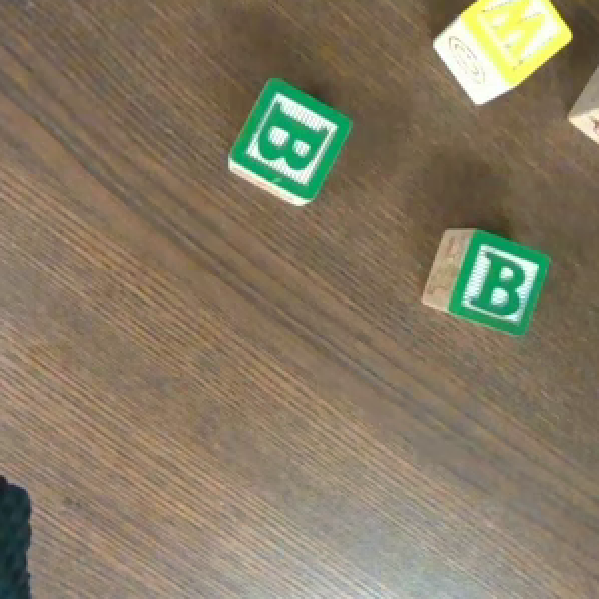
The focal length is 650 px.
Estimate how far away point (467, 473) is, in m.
0.255
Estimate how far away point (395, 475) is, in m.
0.250
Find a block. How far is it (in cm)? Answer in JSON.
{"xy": [505, 35], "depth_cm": 21.5}
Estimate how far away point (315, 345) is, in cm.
24.1
